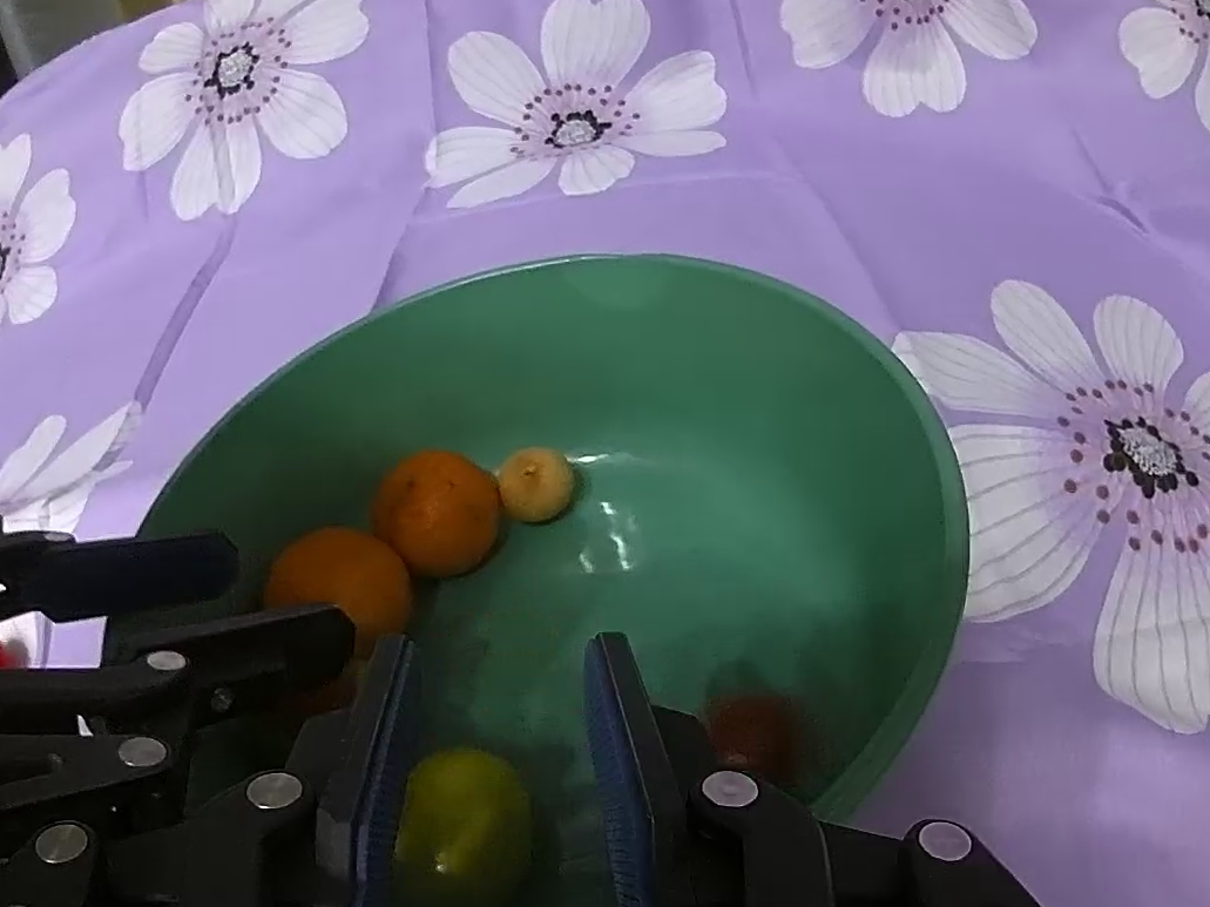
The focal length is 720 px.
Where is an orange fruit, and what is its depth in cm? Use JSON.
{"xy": [435, 507], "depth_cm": 22.9}
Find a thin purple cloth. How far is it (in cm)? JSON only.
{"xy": [892, 73], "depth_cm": 46.2}
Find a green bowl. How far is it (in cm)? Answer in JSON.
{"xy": [768, 518], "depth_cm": 21.5}
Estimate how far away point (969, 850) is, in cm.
6.1
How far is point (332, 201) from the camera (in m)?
0.53
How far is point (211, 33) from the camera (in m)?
0.53
